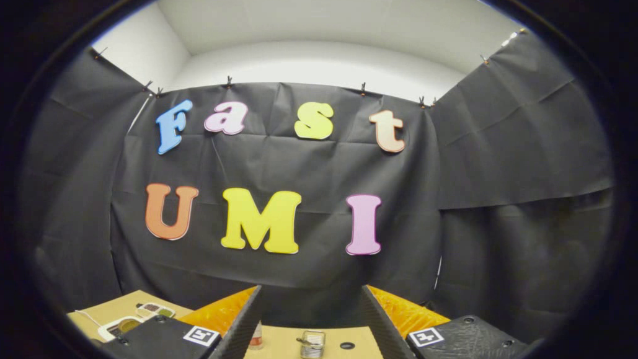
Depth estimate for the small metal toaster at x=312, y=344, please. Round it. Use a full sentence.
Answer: From where the picture was taken, the small metal toaster at x=312, y=344 is about 41 cm away.
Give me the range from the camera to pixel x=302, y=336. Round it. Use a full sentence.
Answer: As far as I can tell, pixel x=302, y=336 is 45 cm from the camera.
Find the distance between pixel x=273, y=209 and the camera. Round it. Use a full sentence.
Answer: The depth of pixel x=273, y=209 is 87 cm.
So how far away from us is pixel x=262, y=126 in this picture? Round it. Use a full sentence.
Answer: The range from the camera to pixel x=262, y=126 is 97 cm.
